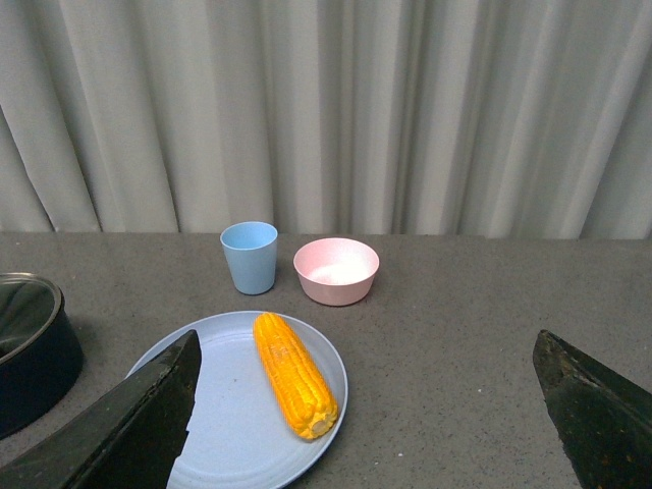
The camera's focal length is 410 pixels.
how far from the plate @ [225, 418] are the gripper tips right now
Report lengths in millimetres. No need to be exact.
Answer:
346
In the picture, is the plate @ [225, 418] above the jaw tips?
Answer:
no
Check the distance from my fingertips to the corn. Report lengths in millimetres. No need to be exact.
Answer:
303
